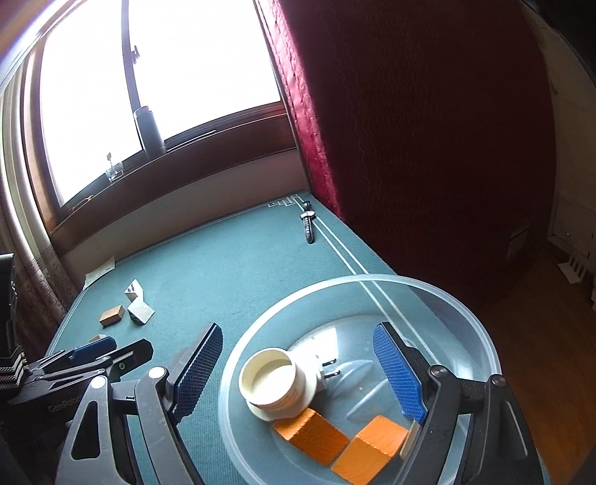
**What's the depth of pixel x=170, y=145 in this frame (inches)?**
22.6 in.

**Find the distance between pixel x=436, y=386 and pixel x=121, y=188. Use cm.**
80.9 cm.

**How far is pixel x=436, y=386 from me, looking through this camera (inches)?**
2.4 in.

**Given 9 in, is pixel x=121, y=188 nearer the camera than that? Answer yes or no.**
No.

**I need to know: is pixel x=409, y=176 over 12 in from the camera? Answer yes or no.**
Yes.

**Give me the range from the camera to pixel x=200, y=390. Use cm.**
8.1 cm.

